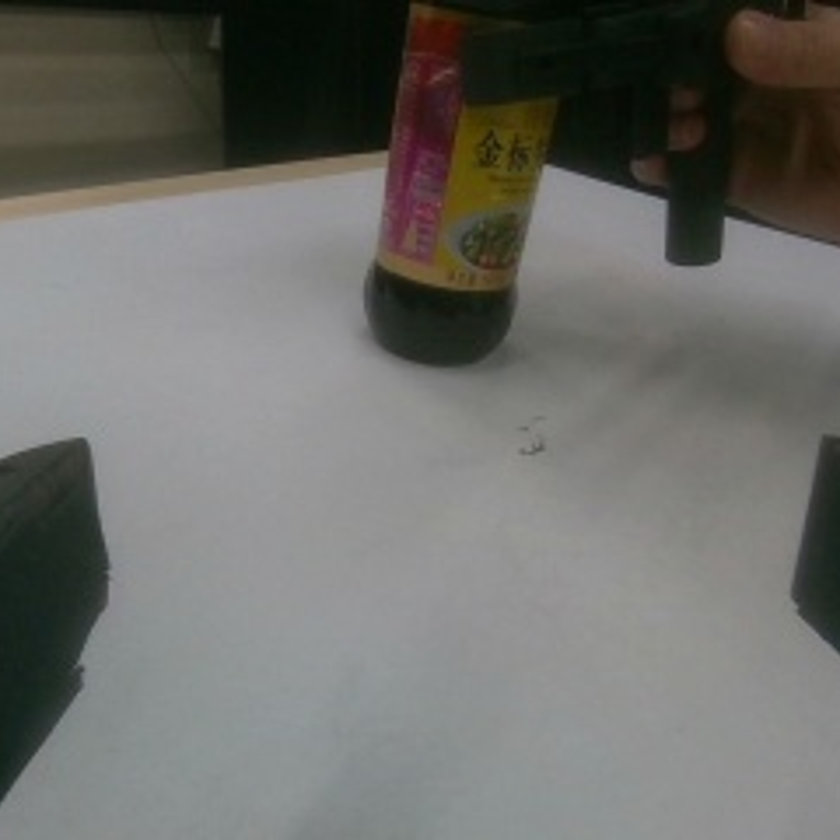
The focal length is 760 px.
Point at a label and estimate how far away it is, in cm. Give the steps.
Location: (463, 148)
Edges: (394, 140), (542, 164)
Size in pixels = √((542 − 394)² + (164 − 140)²) = 150 px
True size ≈ 5.6 cm
Distance = focal length × true size ÷ size in pixels = 760 × 5.6 ÷ 150 = 28.4 cm
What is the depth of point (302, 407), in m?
0.28
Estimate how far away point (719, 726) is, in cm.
18.1
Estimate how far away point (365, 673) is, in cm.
18.1
